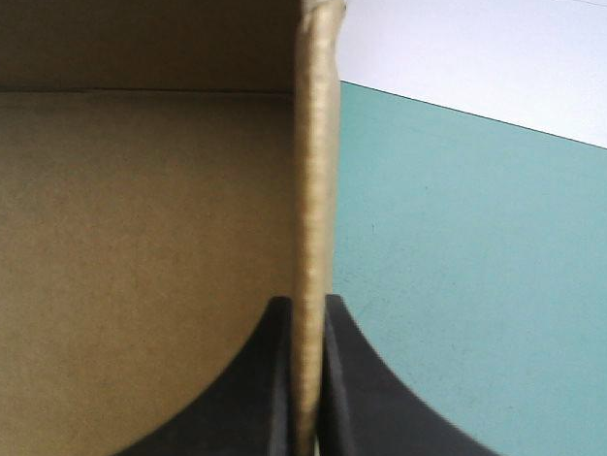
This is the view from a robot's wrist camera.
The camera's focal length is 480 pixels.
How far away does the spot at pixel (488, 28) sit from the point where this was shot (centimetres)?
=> About 64.1 centimetres
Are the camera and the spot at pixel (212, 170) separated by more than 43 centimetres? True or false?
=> False
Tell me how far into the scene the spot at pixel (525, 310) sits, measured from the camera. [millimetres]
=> About 497 millimetres
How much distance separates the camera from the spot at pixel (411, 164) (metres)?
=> About 0.591 metres
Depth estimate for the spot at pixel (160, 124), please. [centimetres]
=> About 20.6 centimetres
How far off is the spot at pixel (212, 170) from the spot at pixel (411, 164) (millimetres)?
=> About 425 millimetres
